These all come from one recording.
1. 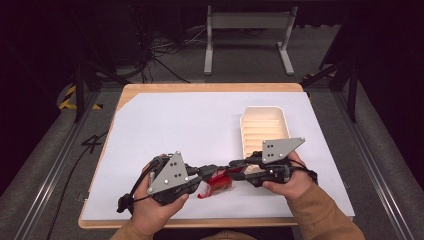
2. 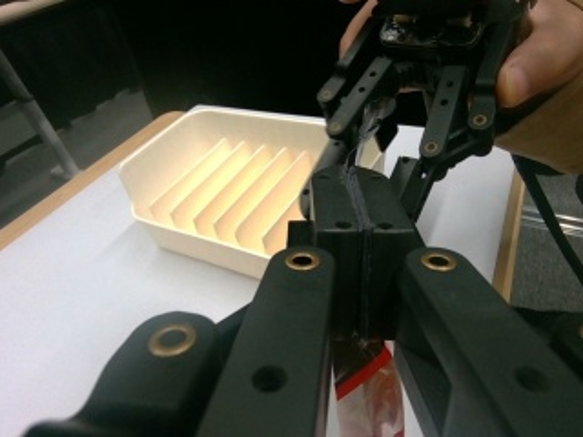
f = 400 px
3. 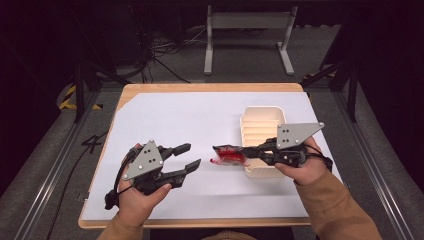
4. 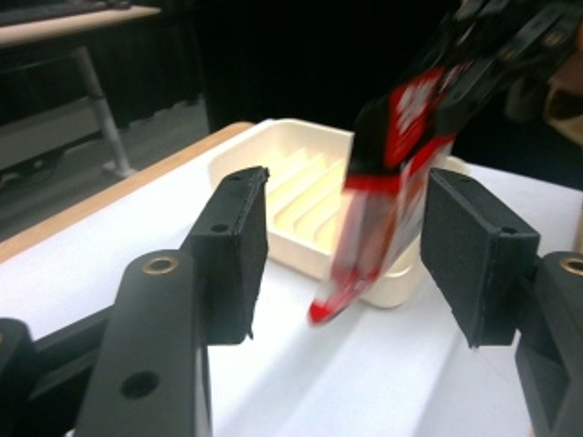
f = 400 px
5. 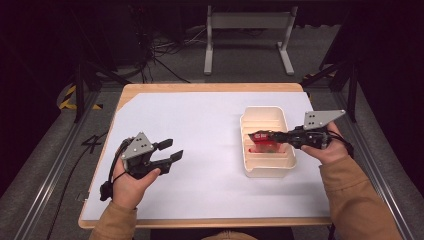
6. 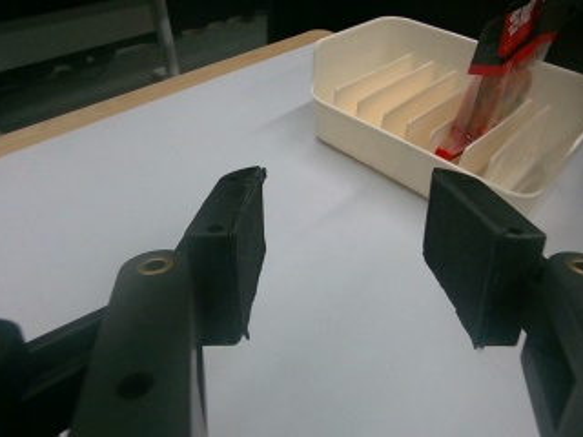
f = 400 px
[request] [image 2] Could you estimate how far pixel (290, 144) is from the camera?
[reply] 41.0 cm
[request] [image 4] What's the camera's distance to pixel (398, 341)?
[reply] 32.0 cm
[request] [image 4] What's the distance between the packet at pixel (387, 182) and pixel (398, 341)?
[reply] 18.2 cm
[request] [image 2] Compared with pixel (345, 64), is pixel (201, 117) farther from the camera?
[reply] yes
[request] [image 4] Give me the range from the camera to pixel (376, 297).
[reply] 33.5 cm
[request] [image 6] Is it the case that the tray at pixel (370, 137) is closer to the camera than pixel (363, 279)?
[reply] no
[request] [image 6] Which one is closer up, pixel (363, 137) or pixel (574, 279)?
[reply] pixel (574, 279)
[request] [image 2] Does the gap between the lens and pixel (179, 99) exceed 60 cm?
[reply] yes
